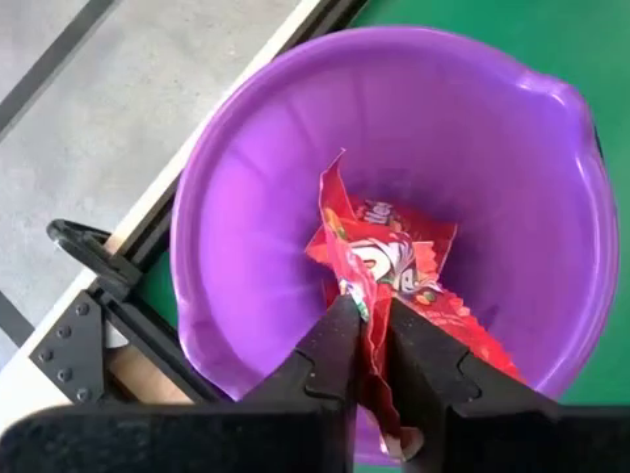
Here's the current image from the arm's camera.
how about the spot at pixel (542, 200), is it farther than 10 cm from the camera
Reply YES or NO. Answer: YES
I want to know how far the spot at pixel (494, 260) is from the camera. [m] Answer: 0.224 m or so.
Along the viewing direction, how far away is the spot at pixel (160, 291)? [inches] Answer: Its depth is about 12.1 in.
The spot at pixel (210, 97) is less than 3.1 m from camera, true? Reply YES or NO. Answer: YES
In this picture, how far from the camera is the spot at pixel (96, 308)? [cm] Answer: Looks like 29.6 cm.
